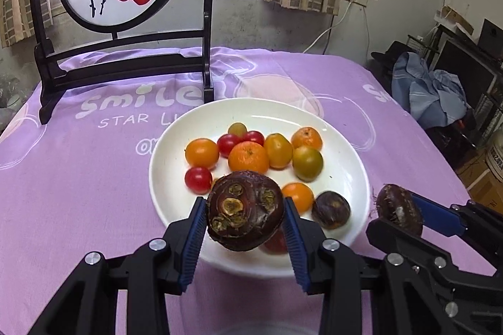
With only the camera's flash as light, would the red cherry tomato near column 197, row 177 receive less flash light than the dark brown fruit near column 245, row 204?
yes

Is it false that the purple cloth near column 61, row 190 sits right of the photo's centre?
yes

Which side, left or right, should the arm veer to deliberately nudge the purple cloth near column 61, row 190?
left

